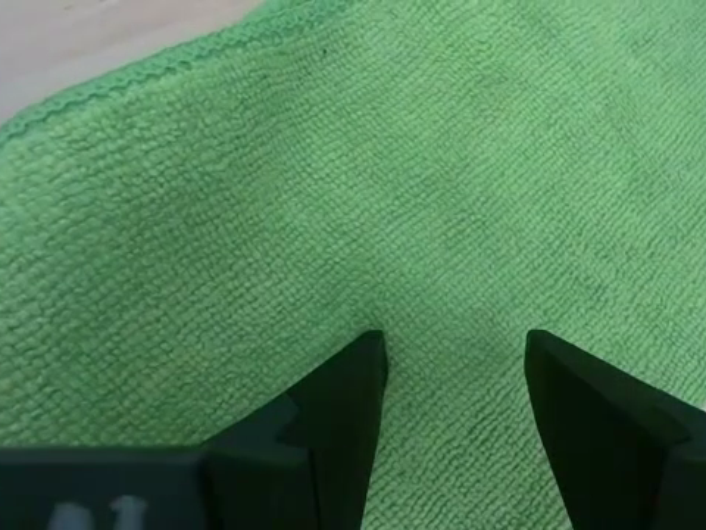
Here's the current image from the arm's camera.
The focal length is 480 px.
Q1. the move, not forward, that aims the claw at the green towel near (455, 174)?
A1. Right 0.3 cm / up 3.6 cm.

Q2. How far is the green towel near (455, 174) from me, looking through this camera?
A2. Approximately 12.5 cm.

